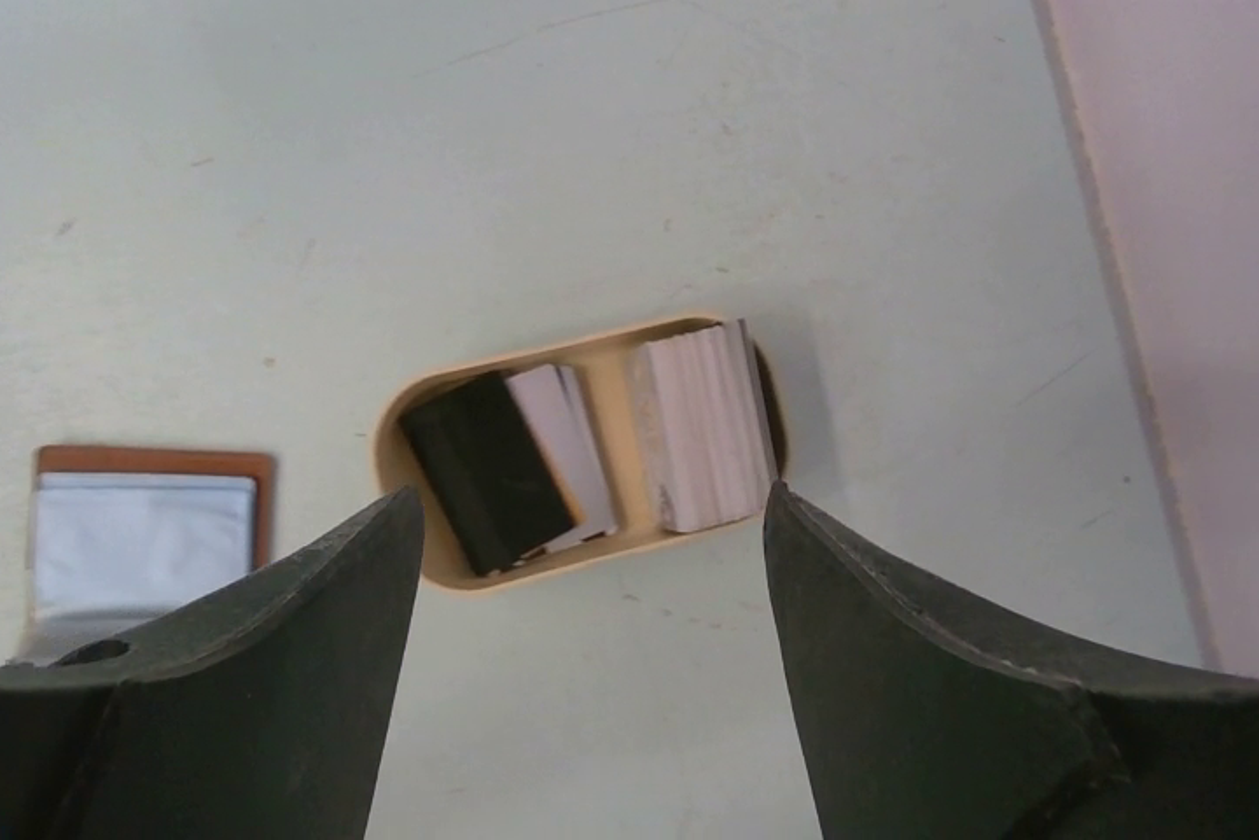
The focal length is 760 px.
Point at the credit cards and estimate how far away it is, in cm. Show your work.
Location: (703, 426)
Opposite edges: (678, 334), (724, 523)
Size in the image = sqrt((724 - 678)^2 + (523 - 334)^2) = 195 px
True size ≈ 8.6 cm
Depth = focal length * true size / size in the image = 760 * 8.6 / 195 = 33.5 cm
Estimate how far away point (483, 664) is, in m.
0.372
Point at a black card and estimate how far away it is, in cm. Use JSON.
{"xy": [485, 469], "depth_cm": 36.1}
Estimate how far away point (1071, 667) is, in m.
0.067
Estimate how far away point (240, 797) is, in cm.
7.3
